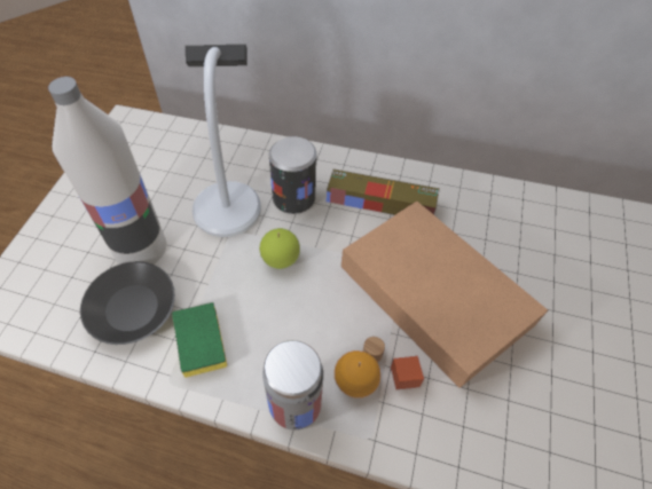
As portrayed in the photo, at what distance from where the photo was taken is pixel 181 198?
83.7 cm

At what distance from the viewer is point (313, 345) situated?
2.251 feet

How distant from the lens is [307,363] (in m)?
0.53

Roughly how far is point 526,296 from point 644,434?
209 mm

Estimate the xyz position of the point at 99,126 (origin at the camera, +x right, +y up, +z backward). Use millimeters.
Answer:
(-269, 140, -557)

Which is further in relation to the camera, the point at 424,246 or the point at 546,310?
the point at 424,246

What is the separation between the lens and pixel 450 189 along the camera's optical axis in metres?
0.87

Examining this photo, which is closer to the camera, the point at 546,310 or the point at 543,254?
the point at 546,310

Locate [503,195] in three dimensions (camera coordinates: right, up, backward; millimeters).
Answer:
(293, 82, -862)

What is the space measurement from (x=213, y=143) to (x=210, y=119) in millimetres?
37

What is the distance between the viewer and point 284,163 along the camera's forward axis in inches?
29.13

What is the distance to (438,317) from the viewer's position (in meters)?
0.67

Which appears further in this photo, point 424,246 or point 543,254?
point 543,254

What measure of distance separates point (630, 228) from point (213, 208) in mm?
663

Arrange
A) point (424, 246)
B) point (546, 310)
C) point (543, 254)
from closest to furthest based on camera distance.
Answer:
point (546, 310) → point (424, 246) → point (543, 254)

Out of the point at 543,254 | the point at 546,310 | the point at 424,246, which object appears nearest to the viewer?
the point at 546,310

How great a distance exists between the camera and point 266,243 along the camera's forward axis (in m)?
0.72

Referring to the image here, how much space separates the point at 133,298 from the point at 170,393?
164mm

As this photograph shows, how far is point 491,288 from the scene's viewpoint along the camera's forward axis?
2.284 feet

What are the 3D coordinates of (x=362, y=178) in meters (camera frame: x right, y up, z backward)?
(0.057, 0.109, -0.823)

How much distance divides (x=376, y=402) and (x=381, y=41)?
637mm

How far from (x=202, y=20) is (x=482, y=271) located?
2.354 ft

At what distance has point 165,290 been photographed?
0.71m
